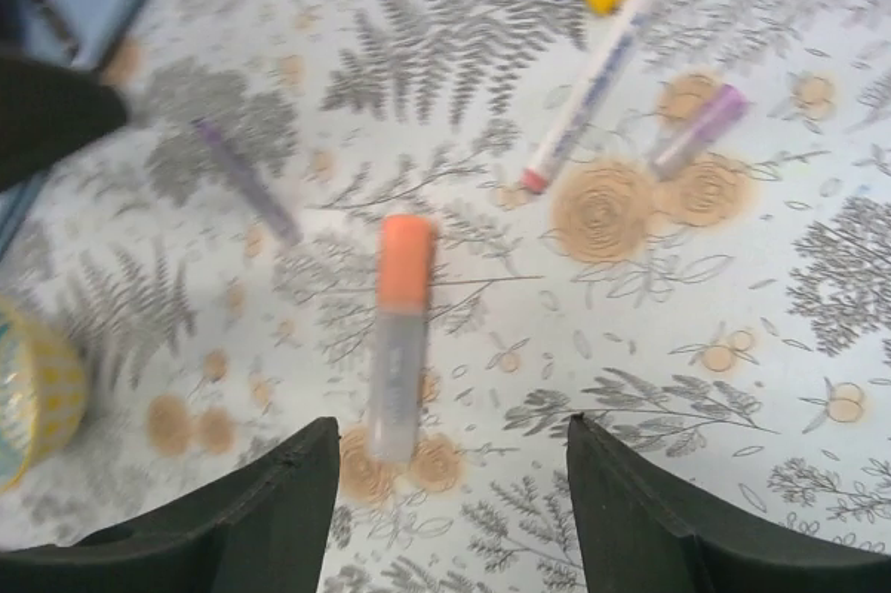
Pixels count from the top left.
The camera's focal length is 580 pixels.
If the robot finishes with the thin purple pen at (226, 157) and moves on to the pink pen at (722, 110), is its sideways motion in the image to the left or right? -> right
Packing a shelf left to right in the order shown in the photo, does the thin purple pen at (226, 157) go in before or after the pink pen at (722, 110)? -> before
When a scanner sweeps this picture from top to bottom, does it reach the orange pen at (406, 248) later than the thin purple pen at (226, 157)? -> yes
